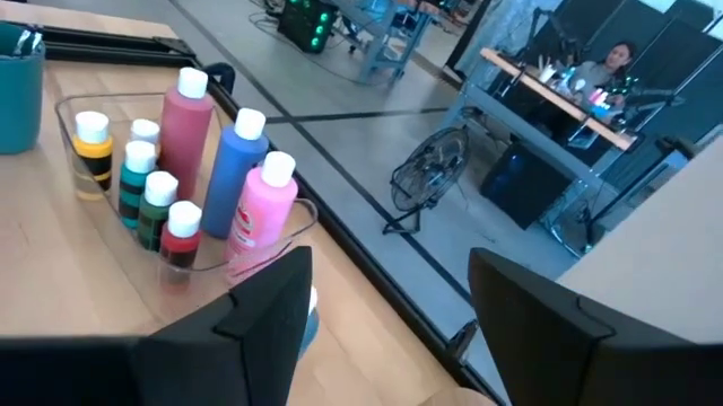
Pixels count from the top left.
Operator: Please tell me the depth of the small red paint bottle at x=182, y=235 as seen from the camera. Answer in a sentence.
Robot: It's roughly 33.1 cm from the lens.
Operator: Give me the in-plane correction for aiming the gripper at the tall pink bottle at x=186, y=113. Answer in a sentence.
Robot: Correction is 19.4 cm to the left and 0.6 cm up.
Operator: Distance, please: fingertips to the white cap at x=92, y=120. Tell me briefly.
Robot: Around 38.8 cm to the white cap at x=92, y=120.
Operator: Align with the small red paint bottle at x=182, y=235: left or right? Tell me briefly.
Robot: Left, judging by the image.
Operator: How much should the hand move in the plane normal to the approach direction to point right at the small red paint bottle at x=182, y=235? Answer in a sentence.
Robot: The in-plane displacement from the gripper axis to the small red paint bottle at x=182, y=235 amounts to 17.1 cm to the left and 9.0 cm down.
